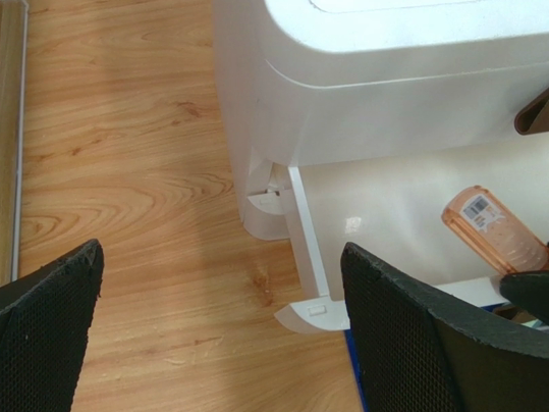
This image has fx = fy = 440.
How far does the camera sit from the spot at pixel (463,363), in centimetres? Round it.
8 centimetres
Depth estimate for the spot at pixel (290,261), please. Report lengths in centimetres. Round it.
38 centimetres
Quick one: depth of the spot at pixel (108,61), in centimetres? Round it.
42 centimetres
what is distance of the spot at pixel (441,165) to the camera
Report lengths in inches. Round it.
13 inches
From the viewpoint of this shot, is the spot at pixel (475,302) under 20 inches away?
Yes
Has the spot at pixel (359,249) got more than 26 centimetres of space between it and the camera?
No
